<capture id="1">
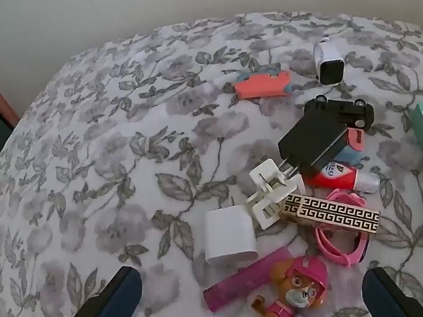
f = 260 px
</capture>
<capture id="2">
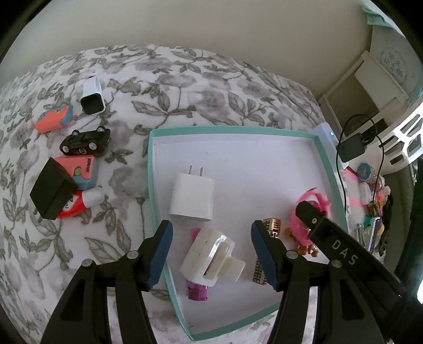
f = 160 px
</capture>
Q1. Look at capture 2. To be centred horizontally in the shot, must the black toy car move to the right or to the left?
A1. Right.

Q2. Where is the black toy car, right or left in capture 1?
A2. Right.

